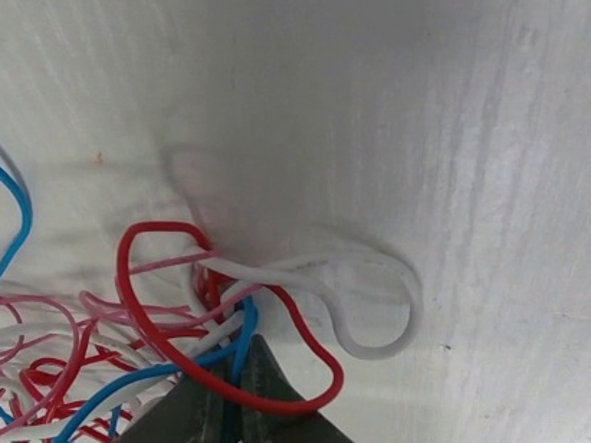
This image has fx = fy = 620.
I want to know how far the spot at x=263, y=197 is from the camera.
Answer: about 11.2 cm
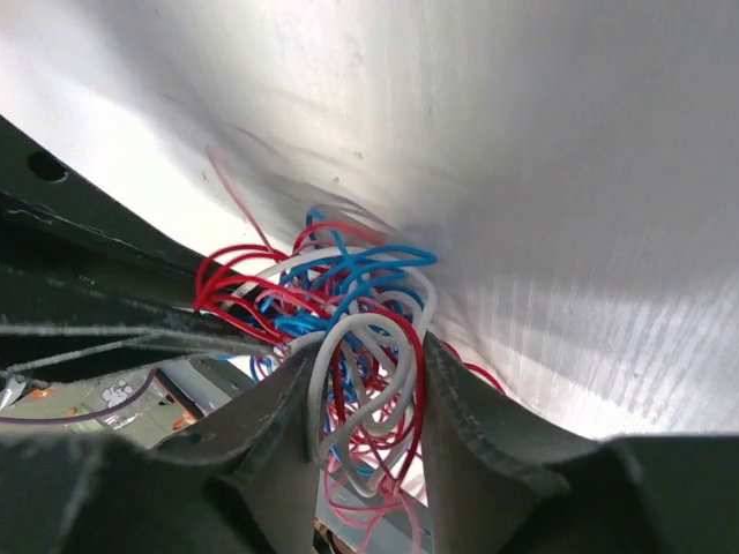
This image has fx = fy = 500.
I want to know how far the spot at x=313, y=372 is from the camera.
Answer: about 11.1 cm
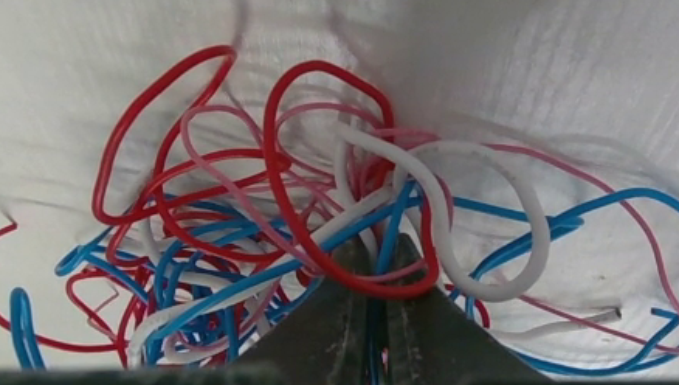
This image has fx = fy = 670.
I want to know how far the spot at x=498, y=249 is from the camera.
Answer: about 15.9 cm
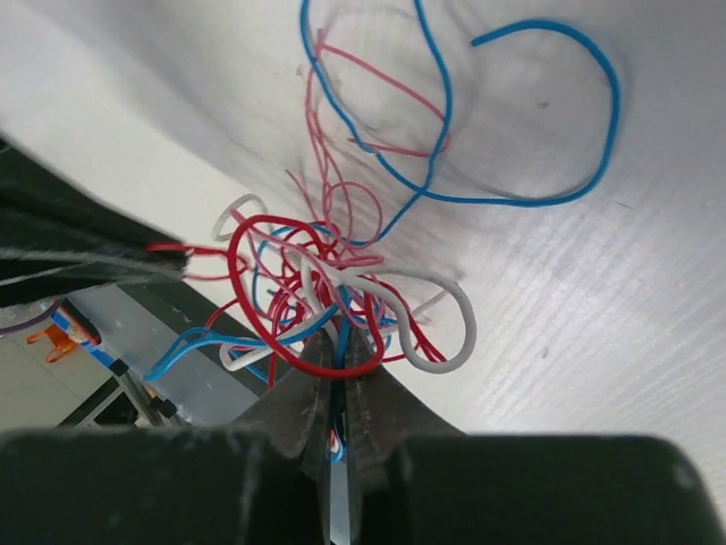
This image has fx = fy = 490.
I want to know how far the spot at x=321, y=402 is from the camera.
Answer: about 8.9 cm
